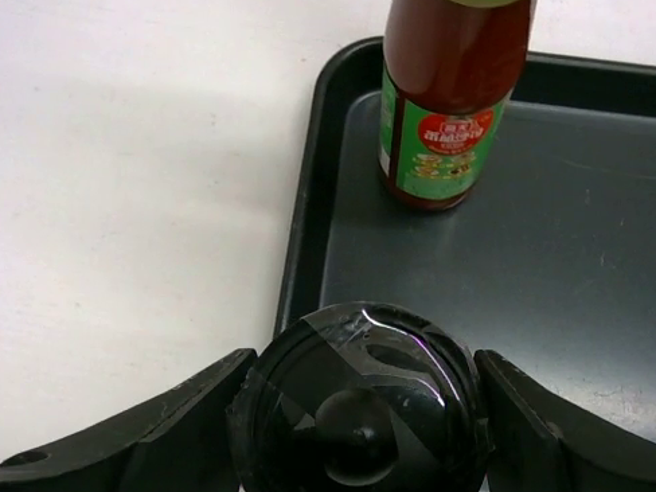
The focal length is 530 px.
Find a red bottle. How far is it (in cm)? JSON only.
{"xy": [459, 28], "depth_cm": 16.1}
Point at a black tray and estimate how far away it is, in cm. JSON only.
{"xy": [631, 250], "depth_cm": 27.1}
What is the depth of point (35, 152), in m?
0.28
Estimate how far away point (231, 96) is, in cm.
28.9
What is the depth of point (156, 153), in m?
0.28
